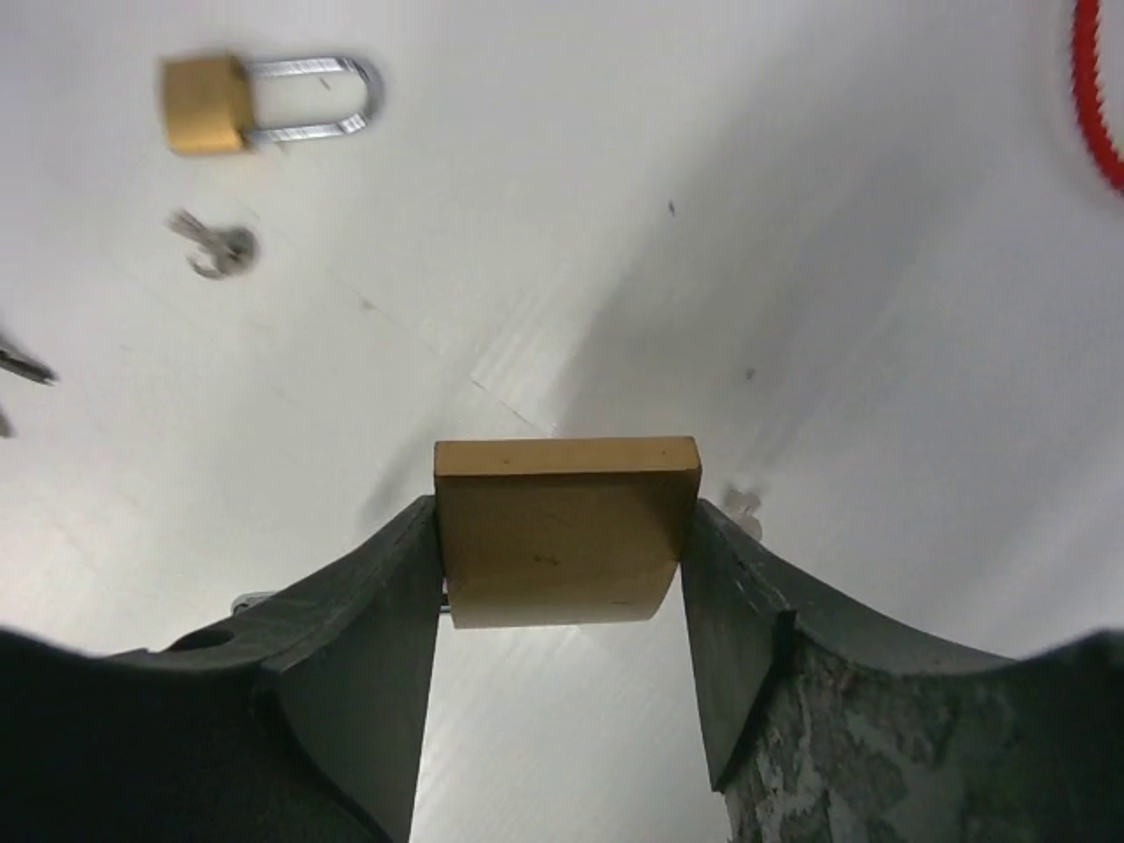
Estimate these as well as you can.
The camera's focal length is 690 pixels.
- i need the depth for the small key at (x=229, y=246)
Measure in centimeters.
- 23.8 centimeters
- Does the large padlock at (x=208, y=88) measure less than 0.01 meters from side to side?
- no
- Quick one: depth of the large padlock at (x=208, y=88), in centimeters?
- 22.0 centimeters
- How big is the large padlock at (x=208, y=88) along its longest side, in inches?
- 2.9 inches
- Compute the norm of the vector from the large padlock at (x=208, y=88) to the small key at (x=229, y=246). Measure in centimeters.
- 5.0 centimeters
